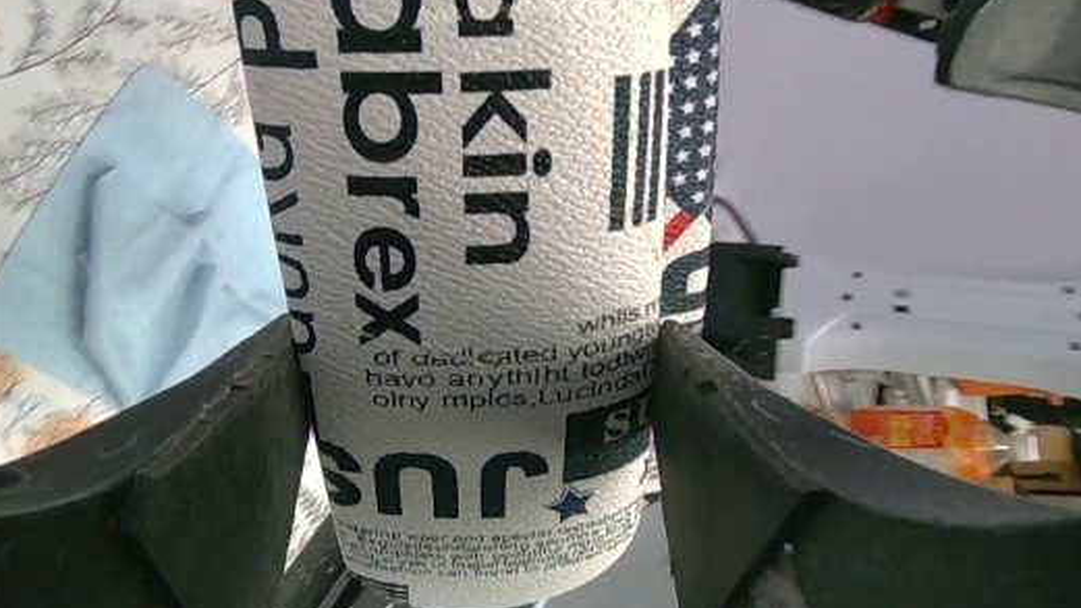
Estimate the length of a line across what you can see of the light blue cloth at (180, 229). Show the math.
True span ≈ 13.4 cm
Edges: (75, 386), (240, 142)
Span in the image = √((240 - 75)² + (386 - 142)²) = 295 px
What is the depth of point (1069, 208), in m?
0.692
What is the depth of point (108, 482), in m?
0.071
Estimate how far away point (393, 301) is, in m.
0.121
